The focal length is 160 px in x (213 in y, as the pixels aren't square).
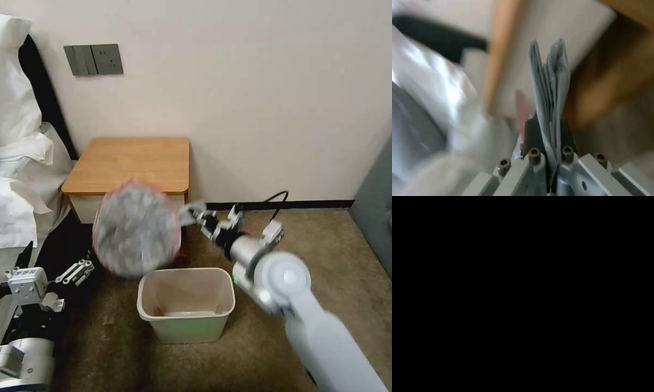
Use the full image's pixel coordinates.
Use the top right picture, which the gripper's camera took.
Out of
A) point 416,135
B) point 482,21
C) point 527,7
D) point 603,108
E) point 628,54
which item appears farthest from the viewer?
point 482,21

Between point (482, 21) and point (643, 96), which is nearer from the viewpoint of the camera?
point (643, 96)

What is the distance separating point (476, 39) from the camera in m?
0.71

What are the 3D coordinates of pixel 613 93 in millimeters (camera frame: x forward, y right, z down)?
(447, 270, -11)

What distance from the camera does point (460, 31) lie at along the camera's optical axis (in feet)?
2.27

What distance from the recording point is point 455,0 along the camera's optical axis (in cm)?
60.1

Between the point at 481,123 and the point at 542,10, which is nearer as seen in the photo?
the point at 542,10

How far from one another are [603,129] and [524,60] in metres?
0.37

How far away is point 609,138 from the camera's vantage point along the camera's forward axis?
20.01 inches

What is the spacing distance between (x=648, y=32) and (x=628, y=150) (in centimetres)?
25.4

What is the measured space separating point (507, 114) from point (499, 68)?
0.18m

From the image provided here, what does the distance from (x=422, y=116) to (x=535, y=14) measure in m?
0.55

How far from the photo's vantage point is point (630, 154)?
1.444 ft

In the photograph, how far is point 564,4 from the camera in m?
0.25

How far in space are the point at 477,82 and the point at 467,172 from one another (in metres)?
0.27

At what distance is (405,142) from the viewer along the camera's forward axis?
536mm

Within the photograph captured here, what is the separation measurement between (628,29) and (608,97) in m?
0.15

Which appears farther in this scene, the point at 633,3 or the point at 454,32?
the point at 454,32

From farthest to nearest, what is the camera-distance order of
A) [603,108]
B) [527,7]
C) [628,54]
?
[603,108], [628,54], [527,7]

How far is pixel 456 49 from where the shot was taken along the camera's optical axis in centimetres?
67.3

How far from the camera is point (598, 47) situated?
1.694 ft

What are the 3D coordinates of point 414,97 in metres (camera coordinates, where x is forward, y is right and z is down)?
(0.606, -0.407, -0.001)

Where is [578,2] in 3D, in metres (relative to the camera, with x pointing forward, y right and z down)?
(0.246, 0.091, -0.116)
